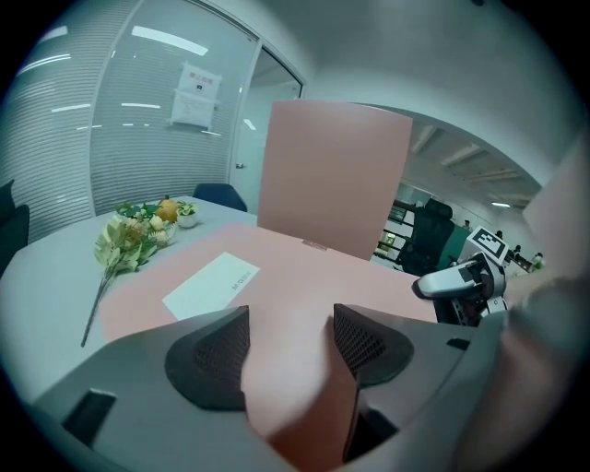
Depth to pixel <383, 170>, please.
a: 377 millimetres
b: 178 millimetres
b

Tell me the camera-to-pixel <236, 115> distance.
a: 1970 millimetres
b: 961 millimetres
b

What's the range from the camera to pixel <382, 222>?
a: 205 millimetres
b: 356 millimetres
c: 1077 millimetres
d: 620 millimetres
a

